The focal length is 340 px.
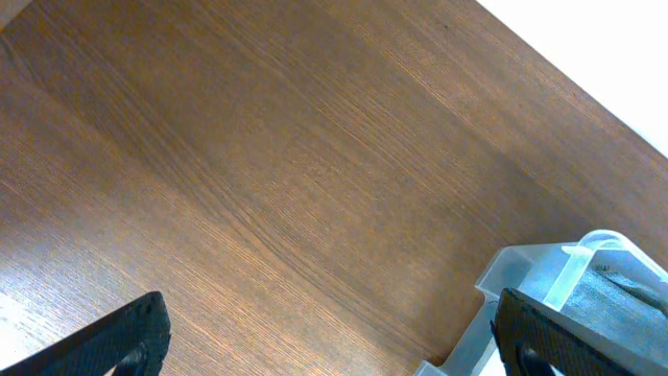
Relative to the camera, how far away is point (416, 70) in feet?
1.402

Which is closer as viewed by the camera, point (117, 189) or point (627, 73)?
point (117, 189)

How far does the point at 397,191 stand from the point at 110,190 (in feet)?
1.054

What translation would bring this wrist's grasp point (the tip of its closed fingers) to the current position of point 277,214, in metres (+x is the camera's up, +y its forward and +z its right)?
(0.005, 0.290, -0.066)

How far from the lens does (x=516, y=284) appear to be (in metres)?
0.350

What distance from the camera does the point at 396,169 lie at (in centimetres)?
40.9

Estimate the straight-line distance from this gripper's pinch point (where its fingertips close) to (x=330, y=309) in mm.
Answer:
303

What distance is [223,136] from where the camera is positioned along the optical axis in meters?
0.387

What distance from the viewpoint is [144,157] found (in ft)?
1.227

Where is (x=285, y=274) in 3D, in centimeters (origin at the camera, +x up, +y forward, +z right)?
(-9.5, 37.9, -5.7)

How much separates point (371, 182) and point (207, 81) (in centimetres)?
22.4

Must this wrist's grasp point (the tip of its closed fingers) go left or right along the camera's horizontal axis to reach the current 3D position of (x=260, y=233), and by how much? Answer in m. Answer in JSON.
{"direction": "left", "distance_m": 0.084}

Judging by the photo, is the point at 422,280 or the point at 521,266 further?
the point at 422,280

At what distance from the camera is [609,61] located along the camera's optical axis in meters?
0.409

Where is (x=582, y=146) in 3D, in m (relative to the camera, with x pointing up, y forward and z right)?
(0.056, 0.445, 0.327)

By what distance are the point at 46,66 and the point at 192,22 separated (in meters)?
0.165

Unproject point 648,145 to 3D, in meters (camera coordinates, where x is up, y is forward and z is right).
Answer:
(0.059, 0.458, 0.426)

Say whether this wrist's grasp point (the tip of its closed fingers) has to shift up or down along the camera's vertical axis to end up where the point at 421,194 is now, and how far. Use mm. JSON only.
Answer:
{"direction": "up", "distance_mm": 27}

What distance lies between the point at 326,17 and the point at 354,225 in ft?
0.851

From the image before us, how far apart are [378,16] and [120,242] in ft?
1.325

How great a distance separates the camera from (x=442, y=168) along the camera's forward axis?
416 millimetres

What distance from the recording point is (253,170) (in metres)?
0.387

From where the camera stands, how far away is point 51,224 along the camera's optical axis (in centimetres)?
35.4

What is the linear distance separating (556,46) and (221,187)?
0.458 meters
